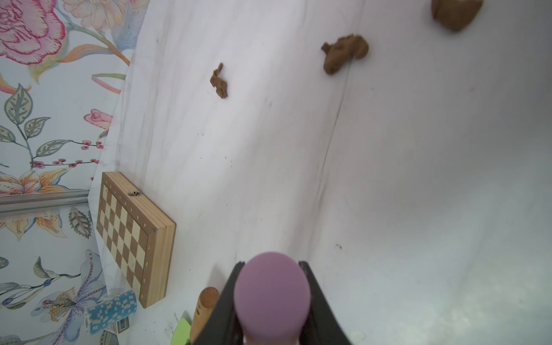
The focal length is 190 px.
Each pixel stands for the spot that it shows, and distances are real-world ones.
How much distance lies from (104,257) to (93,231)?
134 millimetres

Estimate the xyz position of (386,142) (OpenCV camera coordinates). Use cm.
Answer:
(8.3, -1.6, 13.6)

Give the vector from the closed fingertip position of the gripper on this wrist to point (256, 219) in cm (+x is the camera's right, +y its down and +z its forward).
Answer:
(-1.4, 0.2, 10.7)

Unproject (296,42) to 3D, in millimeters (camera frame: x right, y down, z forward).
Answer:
(25, -106, 178)

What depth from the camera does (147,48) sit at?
0.352 m

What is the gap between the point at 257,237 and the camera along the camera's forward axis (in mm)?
202

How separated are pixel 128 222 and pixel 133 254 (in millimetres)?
48

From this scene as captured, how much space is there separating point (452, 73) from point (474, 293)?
121 mm

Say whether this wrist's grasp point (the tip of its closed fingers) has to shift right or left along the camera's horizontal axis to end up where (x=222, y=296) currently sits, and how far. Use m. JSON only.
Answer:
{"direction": "left", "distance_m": 0.018}

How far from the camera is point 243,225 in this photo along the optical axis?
214 millimetres

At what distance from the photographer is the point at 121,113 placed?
1.379 ft

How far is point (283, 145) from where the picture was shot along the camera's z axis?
0.607 ft

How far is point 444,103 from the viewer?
0.390 feet

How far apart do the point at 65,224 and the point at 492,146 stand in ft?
2.720

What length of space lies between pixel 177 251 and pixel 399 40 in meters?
0.341

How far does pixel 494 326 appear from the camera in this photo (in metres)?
0.106

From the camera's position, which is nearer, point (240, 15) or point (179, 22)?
point (240, 15)

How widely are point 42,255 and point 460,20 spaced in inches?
32.28

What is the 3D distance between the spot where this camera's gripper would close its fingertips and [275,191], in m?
0.098

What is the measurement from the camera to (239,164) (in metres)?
0.218

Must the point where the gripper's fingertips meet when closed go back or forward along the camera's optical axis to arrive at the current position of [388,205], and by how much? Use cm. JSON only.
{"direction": "forward", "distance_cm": 4.0}

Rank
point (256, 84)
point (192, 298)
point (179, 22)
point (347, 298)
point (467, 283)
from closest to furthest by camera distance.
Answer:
point (467, 283) → point (347, 298) → point (256, 84) → point (192, 298) → point (179, 22)

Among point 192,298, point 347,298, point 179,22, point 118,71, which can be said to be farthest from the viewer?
point 118,71

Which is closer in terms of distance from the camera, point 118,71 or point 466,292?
point 466,292

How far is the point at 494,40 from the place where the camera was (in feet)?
0.353

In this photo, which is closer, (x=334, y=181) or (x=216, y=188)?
(x=334, y=181)

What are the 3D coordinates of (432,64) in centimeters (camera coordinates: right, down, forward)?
(10.4, -6.0, 12.2)
